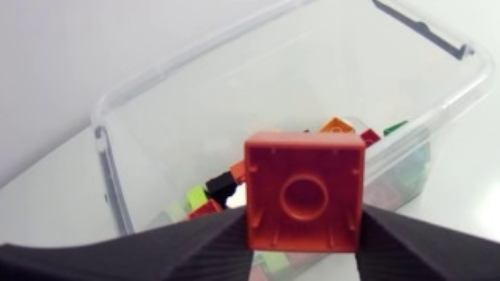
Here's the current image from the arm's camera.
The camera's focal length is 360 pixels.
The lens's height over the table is 343 mm.
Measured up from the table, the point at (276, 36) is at 151 mm.
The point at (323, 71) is 88 mm above the table.
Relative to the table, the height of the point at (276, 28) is 159 mm.
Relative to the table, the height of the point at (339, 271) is 0 mm.
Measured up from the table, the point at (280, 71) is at 113 mm.
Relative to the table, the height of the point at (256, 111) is 83 mm.
